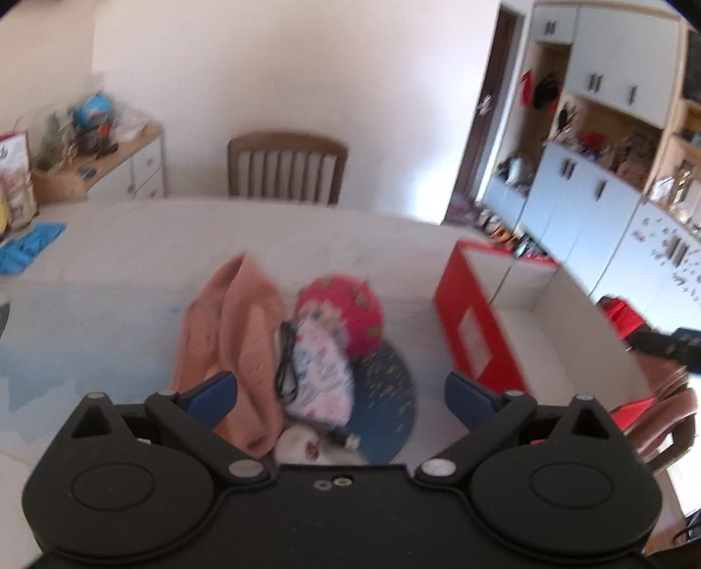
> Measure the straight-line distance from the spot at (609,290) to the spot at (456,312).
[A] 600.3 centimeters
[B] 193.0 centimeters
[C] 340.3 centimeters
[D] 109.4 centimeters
[B] 193.0 centimeters
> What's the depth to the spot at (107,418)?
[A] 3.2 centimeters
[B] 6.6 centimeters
[B] 6.6 centimeters
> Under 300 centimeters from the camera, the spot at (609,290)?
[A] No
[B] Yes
[B] Yes
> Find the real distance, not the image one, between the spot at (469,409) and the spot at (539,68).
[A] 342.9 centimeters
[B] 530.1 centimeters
[A] 342.9 centimeters
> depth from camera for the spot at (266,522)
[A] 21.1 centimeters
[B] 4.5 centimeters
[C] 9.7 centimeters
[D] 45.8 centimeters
[B] 4.5 centimeters
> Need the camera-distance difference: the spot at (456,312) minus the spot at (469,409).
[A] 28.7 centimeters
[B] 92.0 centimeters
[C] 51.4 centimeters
[A] 28.7 centimeters
